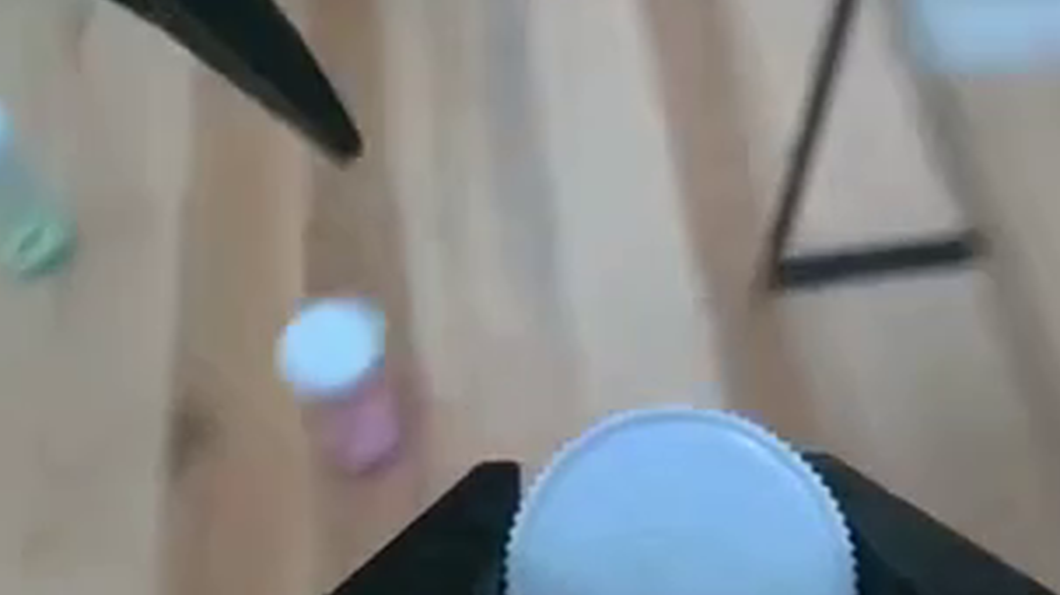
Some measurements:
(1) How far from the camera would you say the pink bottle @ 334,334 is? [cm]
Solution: 29.9 cm
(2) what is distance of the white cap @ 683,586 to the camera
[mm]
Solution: 83 mm
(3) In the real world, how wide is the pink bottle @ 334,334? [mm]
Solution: 25 mm
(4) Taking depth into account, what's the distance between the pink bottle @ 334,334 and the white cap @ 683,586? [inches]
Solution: 8.9 in
